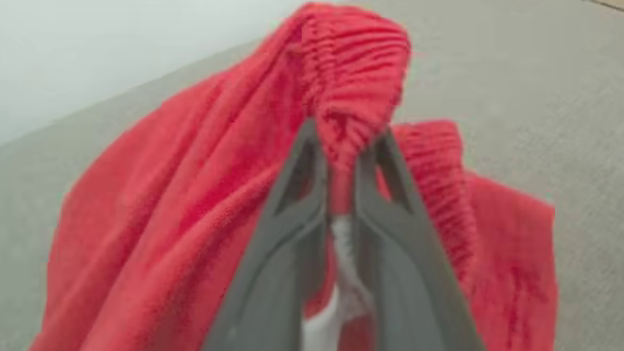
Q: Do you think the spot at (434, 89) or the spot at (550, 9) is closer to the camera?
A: The spot at (434, 89)
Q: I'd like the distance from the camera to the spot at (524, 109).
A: 338 millimeters
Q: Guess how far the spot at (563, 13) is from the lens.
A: 470 millimeters
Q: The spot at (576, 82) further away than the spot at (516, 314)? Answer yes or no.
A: Yes
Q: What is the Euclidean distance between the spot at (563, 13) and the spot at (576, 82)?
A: 137 millimeters
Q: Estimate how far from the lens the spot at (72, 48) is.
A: 503 millimeters
